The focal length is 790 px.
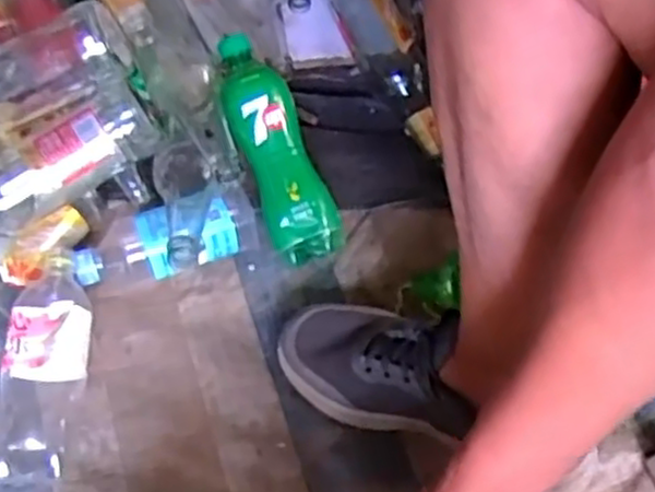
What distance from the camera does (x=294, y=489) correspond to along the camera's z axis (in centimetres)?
65.8

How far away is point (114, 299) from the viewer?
2.411 feet

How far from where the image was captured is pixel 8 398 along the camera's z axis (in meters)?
0.69

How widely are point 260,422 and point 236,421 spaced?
0.02m

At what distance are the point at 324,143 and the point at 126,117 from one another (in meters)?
0.22

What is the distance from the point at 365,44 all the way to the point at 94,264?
37.2 cm

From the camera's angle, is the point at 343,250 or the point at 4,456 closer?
the point at 4,456

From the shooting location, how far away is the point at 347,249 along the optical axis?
0.77 meters

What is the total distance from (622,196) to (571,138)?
6.9 cm

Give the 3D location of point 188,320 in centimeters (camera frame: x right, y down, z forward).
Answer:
(-12.9, 6.9, 72.9)

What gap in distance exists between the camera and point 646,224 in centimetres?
35.0

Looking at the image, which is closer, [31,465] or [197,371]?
[31,465]

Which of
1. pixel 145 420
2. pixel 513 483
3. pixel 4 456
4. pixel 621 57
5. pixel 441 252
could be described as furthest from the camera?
pixel 441 252

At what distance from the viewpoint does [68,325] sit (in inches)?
26.02

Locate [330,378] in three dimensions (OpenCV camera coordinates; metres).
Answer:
(0.002, 0.113, 0.673)

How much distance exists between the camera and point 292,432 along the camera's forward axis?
2.286 feet

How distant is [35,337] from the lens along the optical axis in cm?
65.8

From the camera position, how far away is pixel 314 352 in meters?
0.68

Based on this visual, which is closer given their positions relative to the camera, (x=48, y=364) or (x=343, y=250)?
(x=48, y=364)

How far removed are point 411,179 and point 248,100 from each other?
0.19m

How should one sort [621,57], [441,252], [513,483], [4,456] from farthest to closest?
[441,252]
[4,456]
[513,483]
[621,57]

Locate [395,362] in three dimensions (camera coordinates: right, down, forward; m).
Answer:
(0.055, 0.094, 0.635)

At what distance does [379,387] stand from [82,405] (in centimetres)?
26.2
